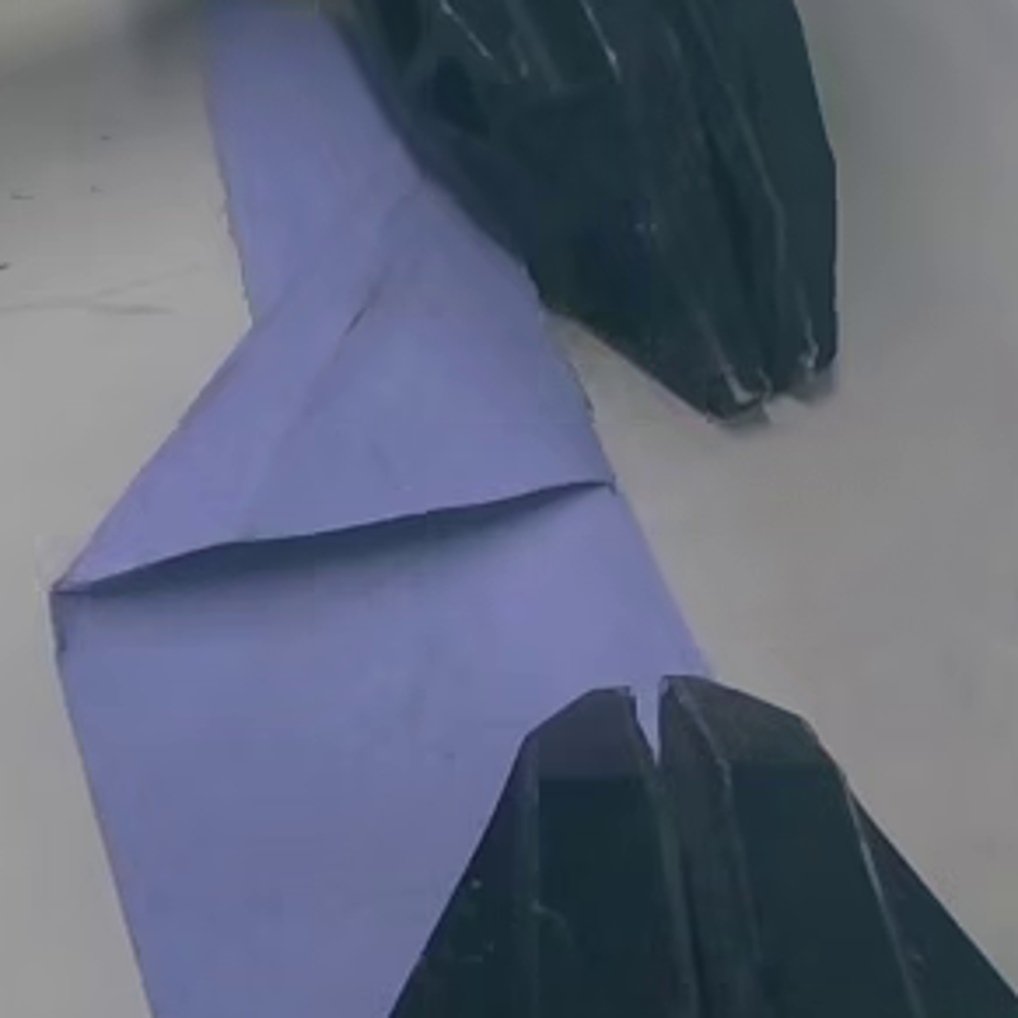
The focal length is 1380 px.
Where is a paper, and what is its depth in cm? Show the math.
Pixel: (379, 557)
Endpoints: (88, 765), (671, 603)
Apparent span = sqrt((671 - 88)^2 + (765 - 603)^2) = 605 px
True span ≈ 4.8 cm
Distance = focal length * true span / apparent span = 1380 * 4.8 / 605 = 10.9 cm
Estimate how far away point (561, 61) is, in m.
0.111
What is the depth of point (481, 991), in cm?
6.9
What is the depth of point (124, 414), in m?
0.119
